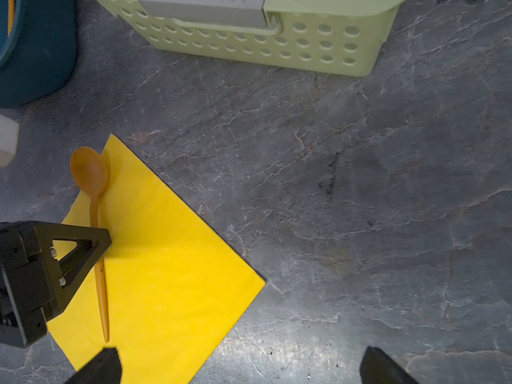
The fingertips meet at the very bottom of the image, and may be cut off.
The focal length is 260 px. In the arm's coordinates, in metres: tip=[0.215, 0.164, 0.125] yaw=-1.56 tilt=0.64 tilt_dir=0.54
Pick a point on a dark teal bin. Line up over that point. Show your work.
Dark teal bin: at (0, 69)
Spot straight below the gripper: (289, 293)
Gap right in the picture: about -0.243 m
Gap up in the picture: about 0.179 m
Picture right, in the arm's axes = (cos(yaw), sin(yaw)) = (cos(-1.56), sin(-1.56)) = (0.011, -1.000)
Picture up, in the arm's axes = (-sin(yaw), cos(yaw)) = (1.000, 0.011)
Move = gap right * picture right + gap up * picture up = -0.243 * (0.011, -1.000) + 0.179 * (1.000, 0.011) = (0.176, 0.245) m
Goal = tip + move = (0.215, 0.164) + (0.176, 0.245) = (0.391, 0.409) m
Distance to move = sqrt(0.176^2 + 0.245^2) = 0.302 m
Lined up already (within 0.02 m)? 0.302 >= 0.02, so no
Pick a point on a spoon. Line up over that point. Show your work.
Spoon: at (88, 169)
Spot straight below the gripper: (289, 293)
Gap right in the picture: about -0.189 m
Gap up in the picture: about 0.101 m
Picture right, in the arm's axes = (cos(yaw), sin(yaw)) = (cos(-1.56), sin(-1.56)) = (0.011, -1.000)
Picture up, in the arm's axes = (-sin(yaw), cos(yaw)) = (1.000, 0.011)
Move = gap right * picture right + gap up * picture up = -0.189 * (0.011, -1.000) + 0.101 * (1.000, 0.011) = (0.099, 0.190) m
Goal = tip + move = (0.215, 0.164) + (0.099, 0.190) = (0.314, 0.354) m
Distance to move = sqrt(0.099^2 + 0.190^2) = 0.214 m
Lined up already (within 0.02 m)? 0.214 >= 0.02, so no
